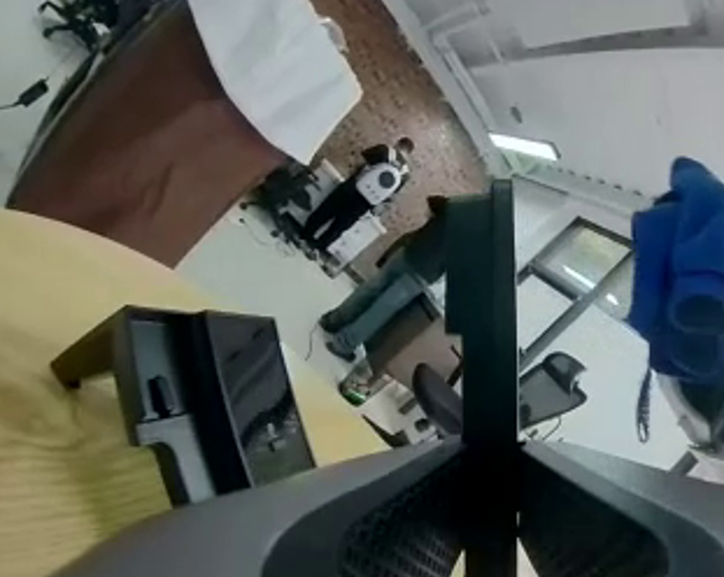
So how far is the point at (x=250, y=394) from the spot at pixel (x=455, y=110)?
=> 470.5 cm
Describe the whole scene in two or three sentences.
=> The camera looks across a room at a steep tilt, with dark gripper parts along the bottom and a light wooden surface with a black device at the left. Two people stand in the background near office chairs and desks, one of them in a white and black top. A brown panel with white cloth beside it is at the upper left, and a bright blue fabric item is at the right edge.
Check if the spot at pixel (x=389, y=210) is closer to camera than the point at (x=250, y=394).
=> no
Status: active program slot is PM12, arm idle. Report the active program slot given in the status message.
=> The active program slot is PM12.
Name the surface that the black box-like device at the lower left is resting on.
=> A light wooden tabletop
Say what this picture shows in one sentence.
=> A tilted wide-angle view of an indoor workspace, with a black device on a light wooden surface in front and two people standing further back.
